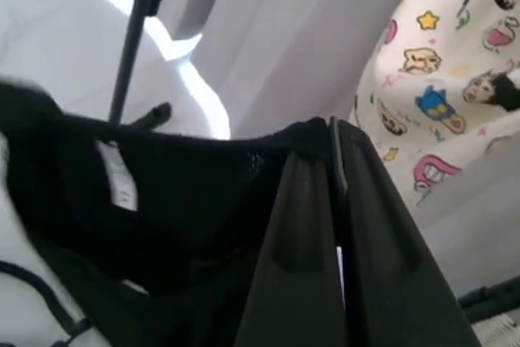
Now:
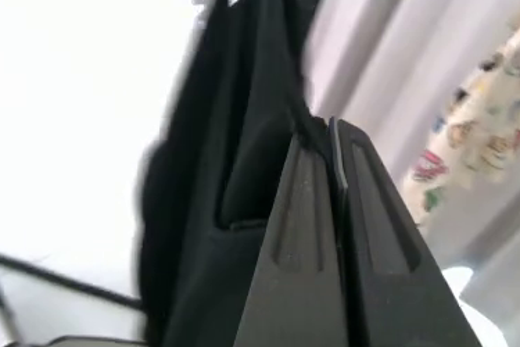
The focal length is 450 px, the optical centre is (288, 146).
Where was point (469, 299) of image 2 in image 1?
hidden
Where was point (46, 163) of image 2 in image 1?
out of view
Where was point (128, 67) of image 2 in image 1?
out of view
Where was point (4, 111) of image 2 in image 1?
out of view
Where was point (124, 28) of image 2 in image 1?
out of view
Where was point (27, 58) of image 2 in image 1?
out of view
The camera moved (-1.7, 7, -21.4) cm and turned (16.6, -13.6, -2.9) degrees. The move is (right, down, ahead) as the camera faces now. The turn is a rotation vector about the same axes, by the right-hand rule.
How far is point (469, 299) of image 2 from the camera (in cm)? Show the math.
Match in image 1: hidden, so can't triangulate
Estimated depth ≈ 121.1 cm
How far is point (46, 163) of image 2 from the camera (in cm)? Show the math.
Match in image 1: out of view, so can't triangulate
Estimated depth ≈ 122.6 cm
